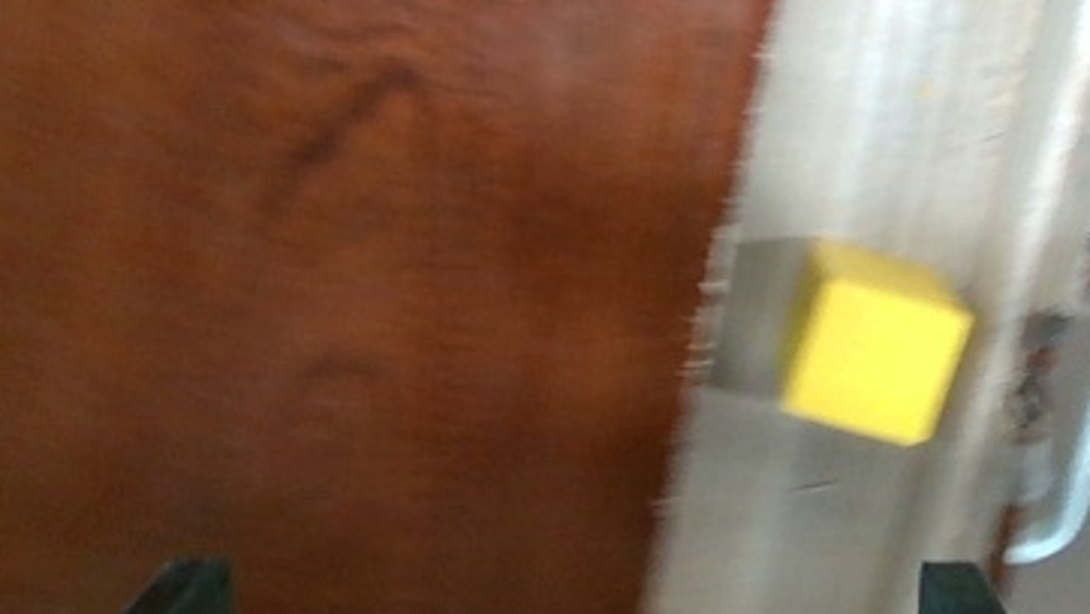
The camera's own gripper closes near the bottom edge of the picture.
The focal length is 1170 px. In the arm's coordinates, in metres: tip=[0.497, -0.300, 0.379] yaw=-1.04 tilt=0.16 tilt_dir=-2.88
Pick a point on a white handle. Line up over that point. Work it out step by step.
White handle: pixel (1052, 531)
Where the gripper would land: (640, 229)
Gap right in the picture ≈ 0.144 m
Gap up in the picture ≈ -0.136 m
Picture right, in the arm's axes = (cos(yaw), sin(yaw)) = (cos(-1.04), sin(-1.04)) = (0.506, -0.862)
Picture up, in the arm's axes = (-sin(yaw), cos(yaw)) = (0.862, 0.506)
Move = gap right × picture right + gap up × picture up = 0.144 × (0.506, -0.862) + (-0.136) × (0.862, 0.506) = (-0.044, -0.193) m
Goal = tip + move = (0.497, -0.300) + (-0.044, -0.193) = (0.453, -0.493) m
Distance to move = √((-0.044)² + (-0.193)²) = 0.198 m
Lined up to begin with (within 0.02 m)? 0.198 ≥ 0.02, so no
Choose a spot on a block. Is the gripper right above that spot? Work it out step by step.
Block: pixel (877, 329)
Where the gripper would land: (640, 229)
Gap right in the picture ≈ 0.075 m
Gap up in the picture ≈ -0.048 m
Picture right, in the arm's axes = (cos(yaw), sin(yaw)) = (cos(-1.04), sin(-1.04)) = (0.506, -0.862)
Picture up, in the arm's axes = (-sin(yaw), cos(yaw)) = (0.862, 0.506)
Move = gap right × picture right + gap up × picture up = 0.075 × (0.506, -0.862) + (-0.048) × (0.862, 0.506) = (-0.003, -0.089) m
Goal = tip + move = (0.497, -0.300) + (-0.003, -0.089) = (0.494, -0.389) m
Distance to move = √((-0.003)² + (-0.089)²) = 0.089 m
Lined up (within 0.02 m)? 0.089 ≥ 0.02, so no
